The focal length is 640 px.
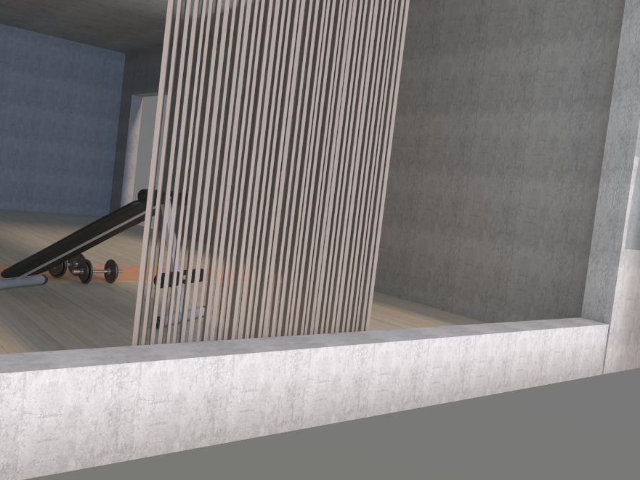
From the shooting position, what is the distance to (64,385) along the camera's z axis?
1.87 m

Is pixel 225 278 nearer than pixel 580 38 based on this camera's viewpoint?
Yes

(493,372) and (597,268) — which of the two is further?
(597,268)

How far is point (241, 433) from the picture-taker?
89.9 inches

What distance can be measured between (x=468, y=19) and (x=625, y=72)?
5.57 ft

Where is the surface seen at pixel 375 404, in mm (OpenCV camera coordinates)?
(230, 682, 2686)

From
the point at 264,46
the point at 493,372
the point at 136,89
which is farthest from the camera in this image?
the point at 136,89

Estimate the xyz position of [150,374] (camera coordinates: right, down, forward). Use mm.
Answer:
(-530, 419, 2036)

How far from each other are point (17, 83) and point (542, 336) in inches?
362

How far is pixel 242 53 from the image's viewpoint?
2.32 metres

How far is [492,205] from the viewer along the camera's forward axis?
4957 mm

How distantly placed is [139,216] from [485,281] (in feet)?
8.66

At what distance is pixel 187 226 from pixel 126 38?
8.27 m

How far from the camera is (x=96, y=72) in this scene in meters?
10.6

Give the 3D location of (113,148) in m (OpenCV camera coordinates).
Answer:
(-3.49, -1.55, 10.96)

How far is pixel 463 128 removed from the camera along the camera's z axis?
5207mm

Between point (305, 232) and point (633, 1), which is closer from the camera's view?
point (305, 232)

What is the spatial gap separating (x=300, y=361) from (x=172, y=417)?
52 centimetres

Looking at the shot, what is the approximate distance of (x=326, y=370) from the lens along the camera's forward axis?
2493 mm

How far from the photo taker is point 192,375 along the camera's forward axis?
2.13 metres

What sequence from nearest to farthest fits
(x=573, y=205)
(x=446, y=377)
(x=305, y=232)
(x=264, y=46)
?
1. (x=264, y=46)
2. (x=305, y=232)
3. (x=446, y=377)
4. (x=573, y=205)

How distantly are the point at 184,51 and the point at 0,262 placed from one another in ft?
12.0

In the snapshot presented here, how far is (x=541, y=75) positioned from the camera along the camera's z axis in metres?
4.66
